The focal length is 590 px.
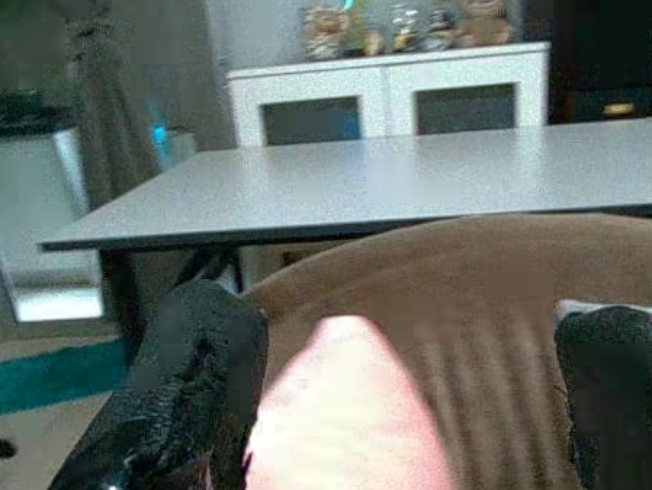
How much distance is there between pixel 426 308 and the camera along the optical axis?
56.9cm

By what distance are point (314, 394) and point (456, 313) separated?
0.786 feet

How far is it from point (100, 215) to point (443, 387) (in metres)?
0.600

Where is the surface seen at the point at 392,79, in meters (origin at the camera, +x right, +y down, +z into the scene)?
(0.146, -0.356, 1.278)

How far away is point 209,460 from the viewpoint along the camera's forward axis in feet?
0.219

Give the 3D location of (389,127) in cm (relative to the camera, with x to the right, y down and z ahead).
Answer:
(14.4, -25.9, 131.1)

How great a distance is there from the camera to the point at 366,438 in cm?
35.0

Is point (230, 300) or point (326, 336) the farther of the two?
point (326, 336)

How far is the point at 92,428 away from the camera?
6.5 cm

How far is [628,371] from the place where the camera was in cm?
7.5

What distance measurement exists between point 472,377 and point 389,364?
171 millimetres

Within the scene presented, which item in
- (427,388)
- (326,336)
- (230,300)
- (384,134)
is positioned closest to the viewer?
(230,300)

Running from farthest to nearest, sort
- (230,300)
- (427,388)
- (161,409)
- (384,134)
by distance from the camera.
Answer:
(384,134) → (427,388) → (230,300) → (161,409)

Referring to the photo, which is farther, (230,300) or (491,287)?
(491,287)

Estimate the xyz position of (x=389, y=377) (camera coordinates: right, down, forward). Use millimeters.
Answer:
(44, 91, 400)

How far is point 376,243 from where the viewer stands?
63.0 cm

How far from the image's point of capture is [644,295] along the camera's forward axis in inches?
22.15

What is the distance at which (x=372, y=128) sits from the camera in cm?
131.7

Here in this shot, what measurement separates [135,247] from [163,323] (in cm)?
76.8

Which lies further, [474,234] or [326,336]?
[474,234]

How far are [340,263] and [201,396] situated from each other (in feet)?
1.771

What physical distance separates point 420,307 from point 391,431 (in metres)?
0.219

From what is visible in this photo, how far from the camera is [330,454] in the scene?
12.94 inches
